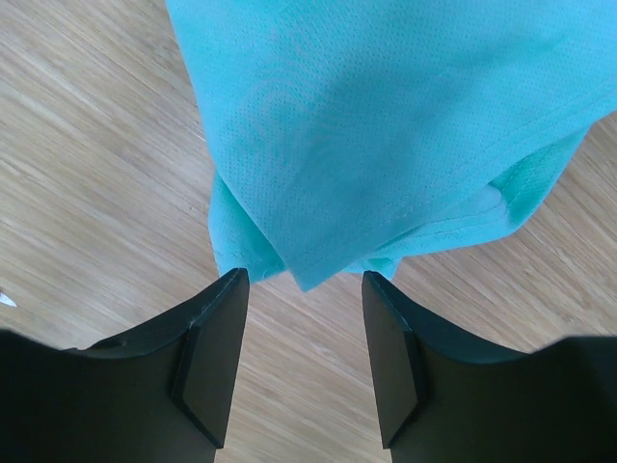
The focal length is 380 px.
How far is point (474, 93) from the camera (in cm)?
13.3
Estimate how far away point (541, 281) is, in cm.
20.3
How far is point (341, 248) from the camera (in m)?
0.158
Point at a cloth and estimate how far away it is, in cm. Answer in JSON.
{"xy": [380, 132], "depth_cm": 13.9}
